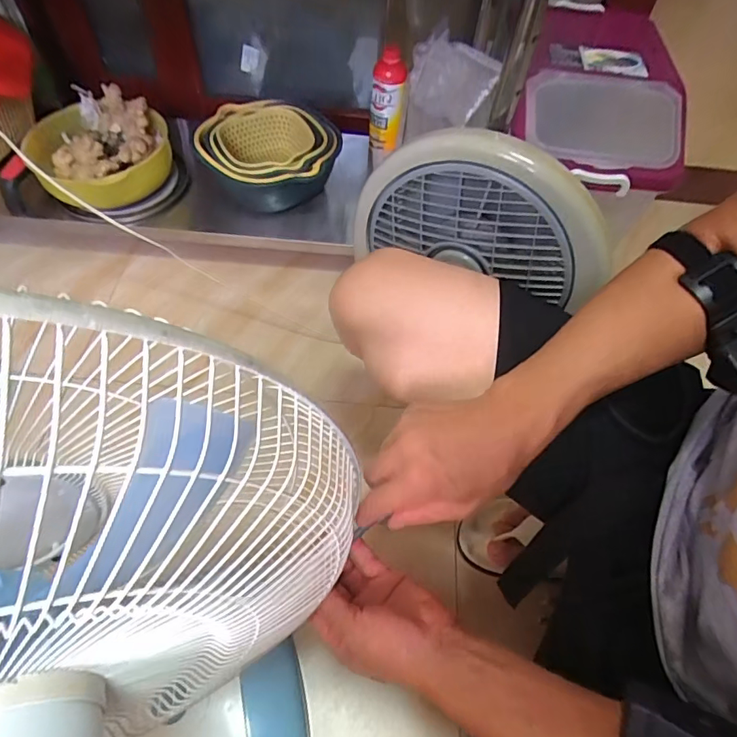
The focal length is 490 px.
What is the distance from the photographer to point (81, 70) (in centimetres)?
107.3

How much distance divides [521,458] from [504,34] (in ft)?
2.965

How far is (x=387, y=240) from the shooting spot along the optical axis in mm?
688

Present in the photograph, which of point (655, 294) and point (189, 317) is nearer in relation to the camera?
point (655, 294)

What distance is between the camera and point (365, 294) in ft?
1.485

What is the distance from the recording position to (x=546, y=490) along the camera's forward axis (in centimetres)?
45.0

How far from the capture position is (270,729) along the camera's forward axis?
0.506 metres

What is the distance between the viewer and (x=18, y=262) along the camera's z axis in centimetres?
94.7

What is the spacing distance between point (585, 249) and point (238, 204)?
581 mm

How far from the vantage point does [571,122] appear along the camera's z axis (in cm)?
73.0

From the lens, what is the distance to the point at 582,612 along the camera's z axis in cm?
38.6

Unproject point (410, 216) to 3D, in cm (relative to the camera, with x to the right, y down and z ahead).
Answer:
(5.5, -19.9, 64.0)

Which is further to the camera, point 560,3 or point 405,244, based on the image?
point 560,3

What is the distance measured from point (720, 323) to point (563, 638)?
263mm

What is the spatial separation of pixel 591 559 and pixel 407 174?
472 mm

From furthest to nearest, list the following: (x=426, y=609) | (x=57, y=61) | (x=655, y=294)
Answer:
(x=57, y=61)
(x=426, y=609)
(x=655, y=294)

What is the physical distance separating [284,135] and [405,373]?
0.683m

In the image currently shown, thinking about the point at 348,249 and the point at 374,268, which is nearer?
the point at 374,268

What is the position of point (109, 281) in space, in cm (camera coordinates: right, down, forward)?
(-51.1, -17.2, 96.0)

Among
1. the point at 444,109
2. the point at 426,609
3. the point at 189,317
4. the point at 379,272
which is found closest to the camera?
the point at 426,609

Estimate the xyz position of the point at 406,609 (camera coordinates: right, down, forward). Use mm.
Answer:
(29, 188, 379)

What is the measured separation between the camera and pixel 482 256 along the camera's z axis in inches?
24.30

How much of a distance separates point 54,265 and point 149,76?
1.606 ft
